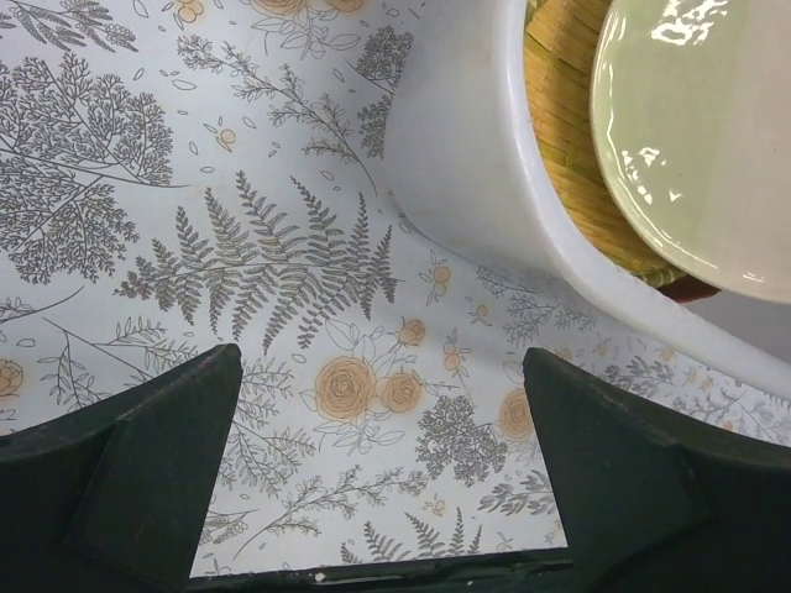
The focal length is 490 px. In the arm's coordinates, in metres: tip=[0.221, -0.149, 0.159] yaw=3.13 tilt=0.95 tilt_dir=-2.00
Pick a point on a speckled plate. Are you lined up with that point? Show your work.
Speckled plate: pixel (690, 116)
Going straight down, the gripper lands at: (260, 324)
Gap right in the image ≈ 0.183 m
Gap up in the image ≈ 0.108 m
Image right, in the arm's axes = (cos(yaw), sin(yaw)) = (cos(3.13), sin(3.13)) = (-1.000, 0.012)
Image up, in the arm's axes = (-sin(yaw), cos(yaw)) = (-0.012, -1.000)
Move = gap right × image right + gap up × image up = 0.183 × (-1.000, 0.012) + 0.108 × (-0.012, -1.000) = (-0.184, -0.106) m
New position = tip + move = (0.221, -0.149) + (-0.184, -0.106) = (0.037, -0.255) m
Distance to move = √((-0.184)² + (-0.106)²) = 0.212 m
Lined up (within 0.02 m)? 0.212 ≥ 0.02, so no
